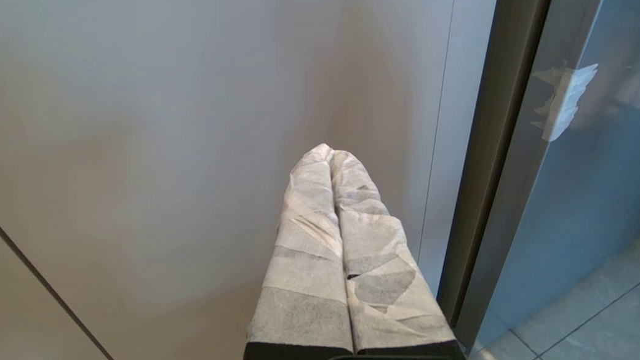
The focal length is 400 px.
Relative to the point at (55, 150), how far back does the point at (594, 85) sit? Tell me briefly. The gap is 208 mm.
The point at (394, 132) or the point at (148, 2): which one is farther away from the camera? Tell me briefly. the point at (394, 132)
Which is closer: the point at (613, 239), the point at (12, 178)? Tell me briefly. the point at (12, 178)
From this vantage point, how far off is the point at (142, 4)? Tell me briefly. Estimated at 260 mm.
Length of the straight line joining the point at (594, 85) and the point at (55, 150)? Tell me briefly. 557 mm or so.
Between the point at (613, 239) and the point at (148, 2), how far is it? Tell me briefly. The distance is about 1073 mm.
